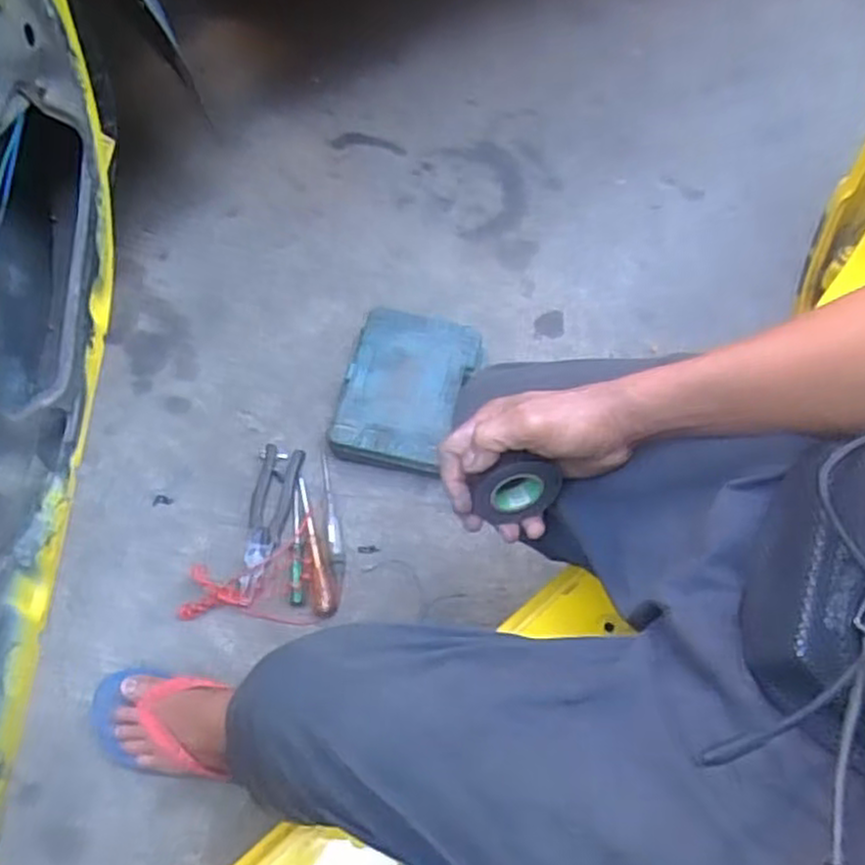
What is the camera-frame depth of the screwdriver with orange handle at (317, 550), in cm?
98.3
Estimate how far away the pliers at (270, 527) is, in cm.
100.9
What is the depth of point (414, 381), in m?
1.06
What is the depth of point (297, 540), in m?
0.97
